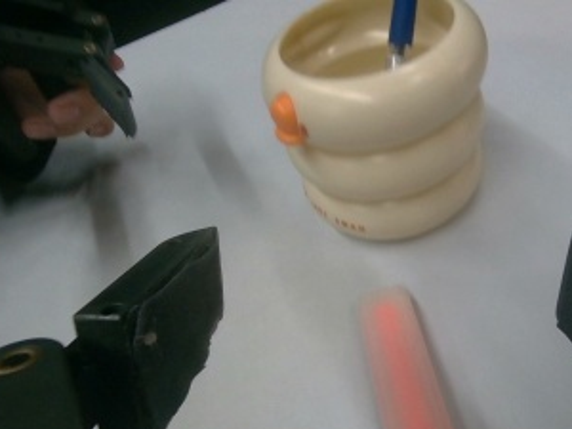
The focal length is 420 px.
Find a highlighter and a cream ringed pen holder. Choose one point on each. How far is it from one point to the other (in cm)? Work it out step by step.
Highlighter: pixel (407, 380), depth ≈ 16.9 cm
Cream ringed pen holder: pixel (378, 122), depth ≈ 16.1 cm
Offset across the image ≈ 10.4 cm
Depth offset = 16.9 - 16.1 = 0.8 cm
Total distance = sqrt(offset across the image^2 + depth offset^2) = sqrt(10.4^2 + 0.8^2) = 10.4 cm
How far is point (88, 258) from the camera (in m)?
0.275
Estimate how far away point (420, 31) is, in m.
0.213
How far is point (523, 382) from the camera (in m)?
0.172
